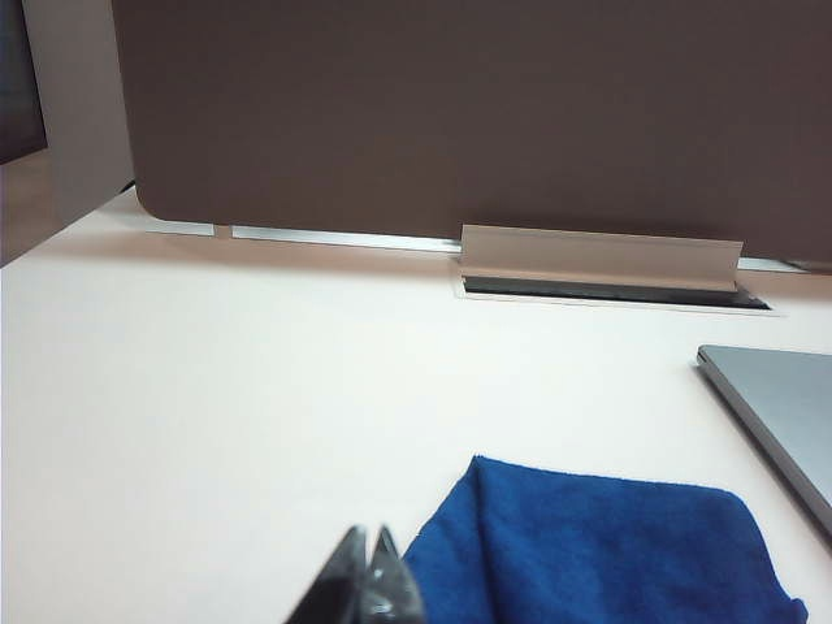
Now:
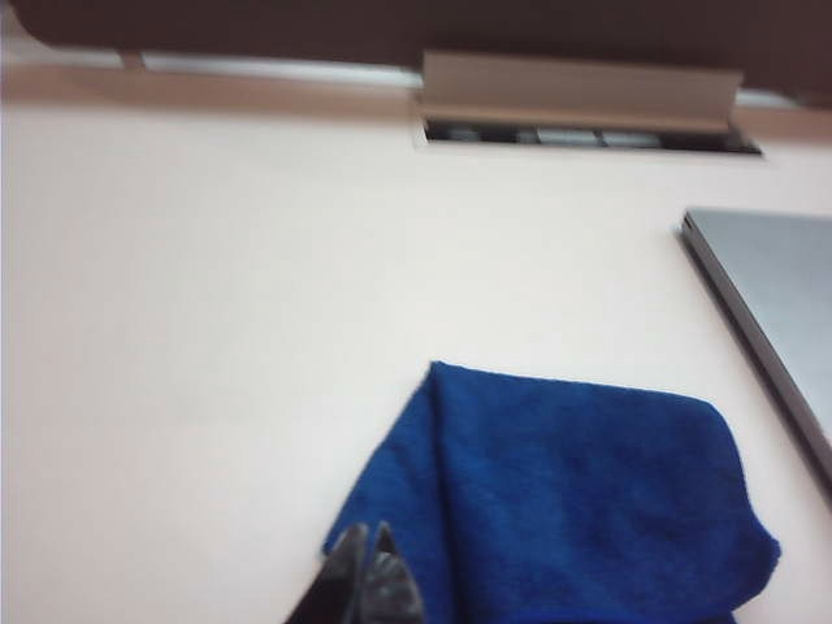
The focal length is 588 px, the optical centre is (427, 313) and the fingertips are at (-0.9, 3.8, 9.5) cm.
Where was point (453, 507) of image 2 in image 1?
[496, 571]
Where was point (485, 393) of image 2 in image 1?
[523, 482]
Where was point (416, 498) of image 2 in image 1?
[462, 567]
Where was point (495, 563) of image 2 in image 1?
[537, 613]
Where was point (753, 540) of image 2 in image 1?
[783, 611]
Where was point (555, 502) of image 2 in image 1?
[592, 574]
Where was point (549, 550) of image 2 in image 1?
[587, 612]
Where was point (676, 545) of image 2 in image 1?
[709, 616]
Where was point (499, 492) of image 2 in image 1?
[539, 560]
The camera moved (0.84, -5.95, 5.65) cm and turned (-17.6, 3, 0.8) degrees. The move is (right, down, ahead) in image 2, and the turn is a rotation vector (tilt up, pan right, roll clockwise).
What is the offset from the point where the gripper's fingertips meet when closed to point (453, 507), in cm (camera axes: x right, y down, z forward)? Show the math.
Match in image 1: (496, 571)
Lens distortion: small
With the camera's turn undone = (496, 571) rotated by (17.6, -3, -0.8) degrees = (463, 374)
Disparity in y = 374 - 507 = -133 px
Pixels from centre = 374 - 313 = 61 px
Depth = (focal length * move down - pixels from centre * move ahead) / disparity = (588 * (-5.95) - 61 * 5.65) / (-133) = (-3498.6 - 344.65) / (-133) = -3843.25 / (-133) = 28.9 cm
Right of the camera = (x - centre x) * depth / focal length = (453 - 427) * 28.9 / 588 = 1.3 cm
Down from the camera = (y - centre y) * depth / focal length = (507 - 313) * 28.9 / 588 = 9.5 cm
From the fingertips = (right, down, depth) - fingertips = (1.3, 9.5, 28.9) - (-0.9, 3.8, 9.5) = (2.2, 5.7, 19.4) cm
Between the fingers? no
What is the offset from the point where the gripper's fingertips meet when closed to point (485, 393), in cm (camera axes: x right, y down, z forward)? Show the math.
Match in image 1: (523, 482)
Lens distortion: small
With the camera's turn undone = (523, 482) rotated by (17.6, -3, -0.8) degrees = (489, 295)
Disparity in y = 295 - 393 = -98 px
Pixels from centre = 295 - 313 = -18 px
Depth = (focal length * move down - pixels from centre * move ahead) / disparity = (588 * (-5.95) - (-18) * 5.65) / (-98) = (-3498.6 - (-101.7)) / (-98) = -3396.9 / (-98) = 34.7 cm
Right of the camera = (x - centre x) * depth / focal length = (485 - 427) * 34.7 / 588 = 3.4 cm
Down from the camera = (y - centre y) * depth / focal length = (393 - 313) * 34.7 / 588 = 4.7 cm
From the fingertips = (right, down, depth) - fingertips = (3.4, 4.7, 34.7) - (-0.9, 3.8, 9.5) = (4.3, 0.9, 25.2) cm
Between the fingers? no
